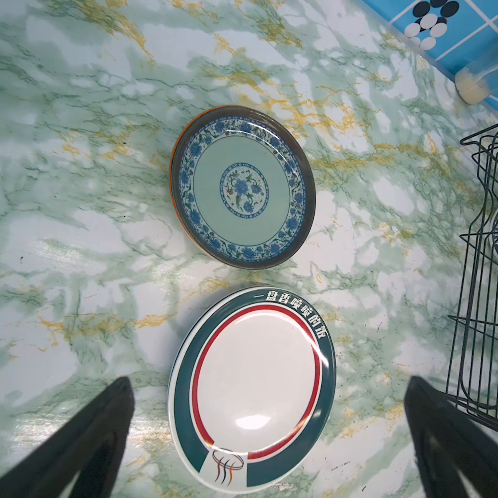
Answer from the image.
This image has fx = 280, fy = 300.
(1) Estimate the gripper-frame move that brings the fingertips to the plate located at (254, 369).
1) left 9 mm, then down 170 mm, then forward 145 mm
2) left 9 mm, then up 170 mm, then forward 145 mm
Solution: 1) left 9 mm, then down 170 mm, then forward 145 mm
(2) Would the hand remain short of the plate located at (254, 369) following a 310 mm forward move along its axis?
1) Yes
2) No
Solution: 2) No
